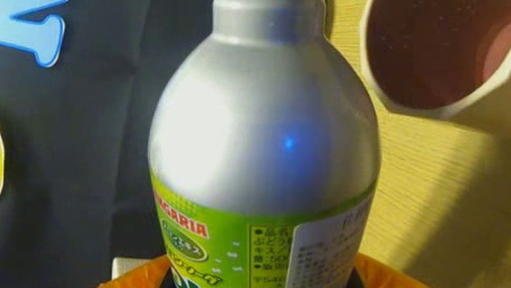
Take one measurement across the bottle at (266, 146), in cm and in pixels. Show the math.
True span ≈ 5.8 cm
Edges: (150, 171), (377, 123)
Span in the image = √((377 - 150)² + (171 - 123)²) = 232 px
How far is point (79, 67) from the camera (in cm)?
68.8
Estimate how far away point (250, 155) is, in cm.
7.6
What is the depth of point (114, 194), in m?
0.707
